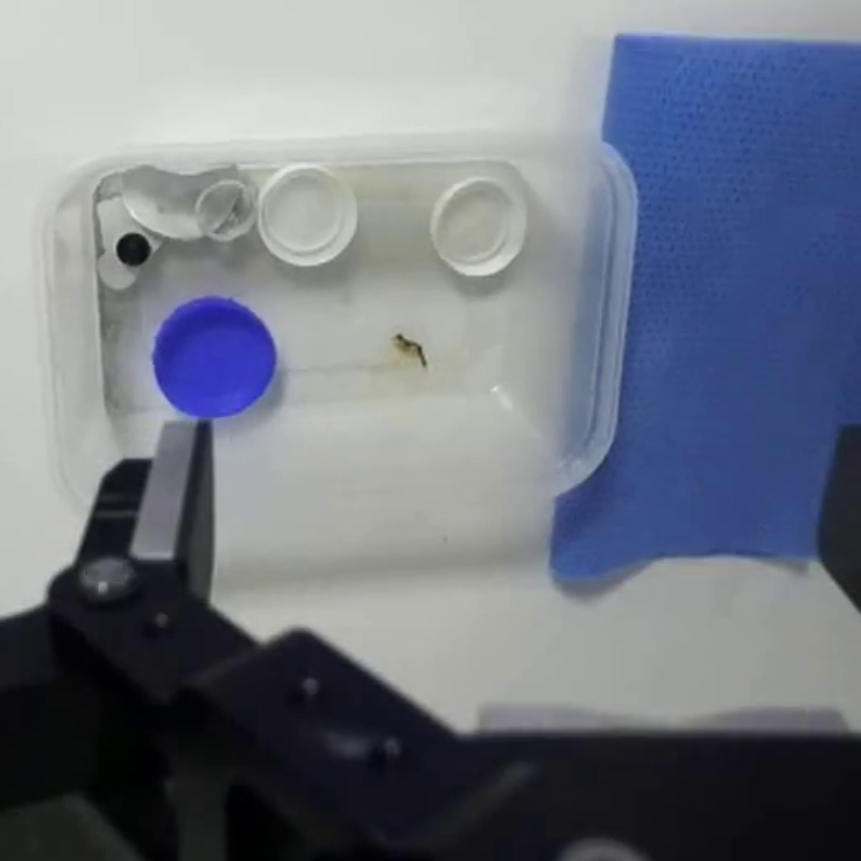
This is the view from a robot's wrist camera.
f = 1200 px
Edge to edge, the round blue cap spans 38 mm.
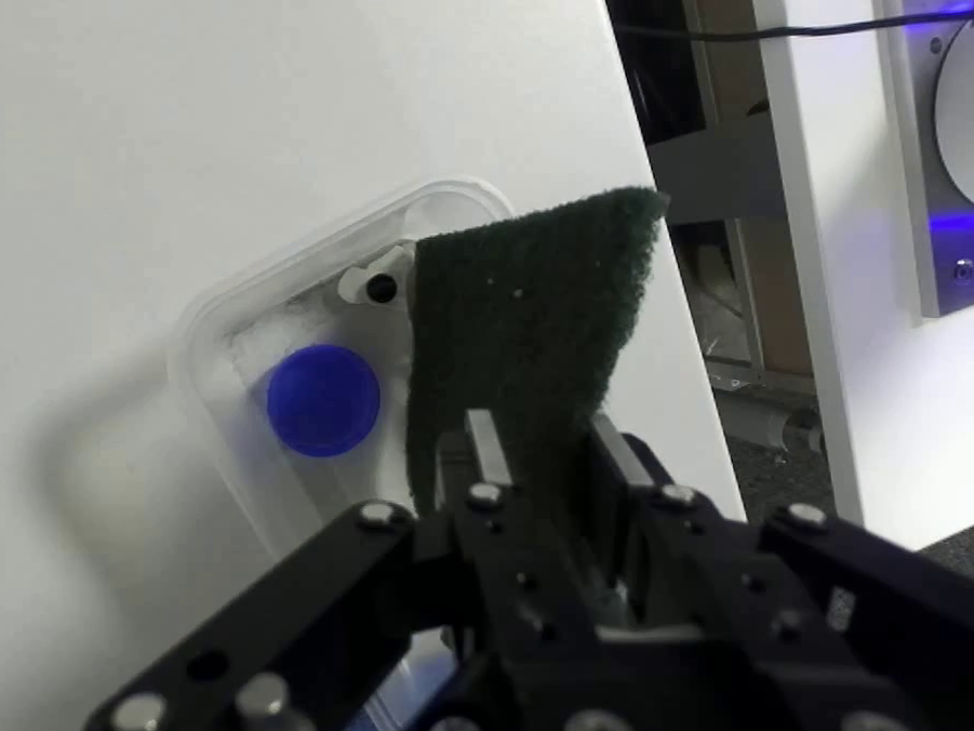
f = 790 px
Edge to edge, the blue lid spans 39 mm.
